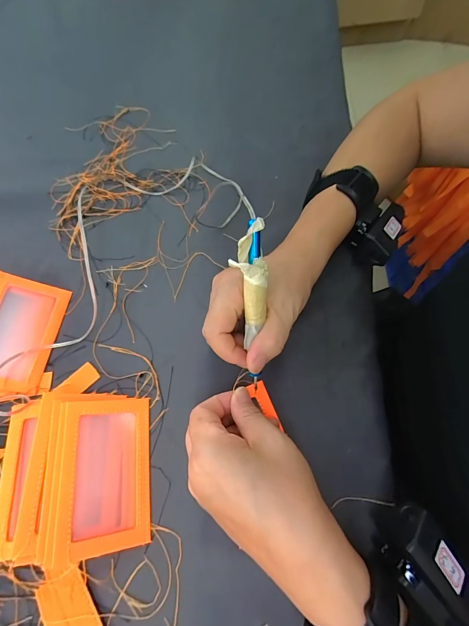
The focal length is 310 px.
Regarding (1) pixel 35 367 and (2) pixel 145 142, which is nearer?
(1) pixel 35 367

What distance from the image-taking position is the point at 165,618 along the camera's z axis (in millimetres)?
214

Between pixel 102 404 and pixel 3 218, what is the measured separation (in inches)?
10.60

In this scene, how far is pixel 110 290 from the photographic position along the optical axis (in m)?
0.32

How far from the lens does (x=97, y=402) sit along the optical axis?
0.25 m

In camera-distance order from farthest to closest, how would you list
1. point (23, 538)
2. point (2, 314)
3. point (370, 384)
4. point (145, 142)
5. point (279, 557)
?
point (145, 142) > point (2, 314) > point (370, 384) > point (23, 538) > point (279, 557)

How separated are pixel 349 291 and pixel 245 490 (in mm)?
208

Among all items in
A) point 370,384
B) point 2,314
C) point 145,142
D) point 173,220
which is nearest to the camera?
point 370,384

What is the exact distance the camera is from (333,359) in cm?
27.8

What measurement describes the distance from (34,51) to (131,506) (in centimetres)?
83.0

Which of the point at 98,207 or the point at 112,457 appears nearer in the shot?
the point at 112,457

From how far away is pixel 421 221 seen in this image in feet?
2.65

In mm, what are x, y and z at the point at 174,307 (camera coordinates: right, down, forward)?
(-60, -5, 311)

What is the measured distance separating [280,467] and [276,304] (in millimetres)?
113

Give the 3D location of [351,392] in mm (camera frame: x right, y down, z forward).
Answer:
(100, 68, 266)

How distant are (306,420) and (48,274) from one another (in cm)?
30.2

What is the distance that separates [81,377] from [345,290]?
26.4 cm

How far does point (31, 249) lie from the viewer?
349mm

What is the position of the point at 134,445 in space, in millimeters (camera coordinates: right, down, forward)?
(-83, 109, 257)

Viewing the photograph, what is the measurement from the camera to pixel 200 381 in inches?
11.03

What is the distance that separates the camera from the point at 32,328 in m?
0.30

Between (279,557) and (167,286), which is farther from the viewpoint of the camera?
(167,286)

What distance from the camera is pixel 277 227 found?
1.142 ft
